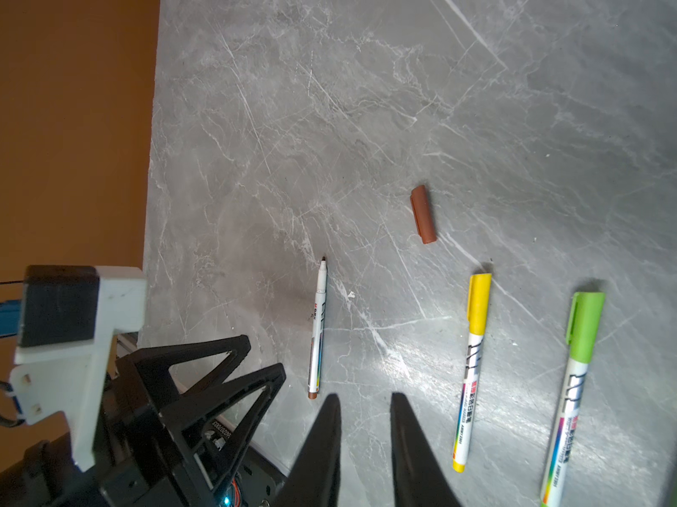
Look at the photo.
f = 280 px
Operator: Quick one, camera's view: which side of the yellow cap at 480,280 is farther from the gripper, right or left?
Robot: Right.
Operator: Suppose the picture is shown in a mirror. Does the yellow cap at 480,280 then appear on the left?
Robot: Yes.
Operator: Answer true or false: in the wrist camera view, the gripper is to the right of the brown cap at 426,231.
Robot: False.
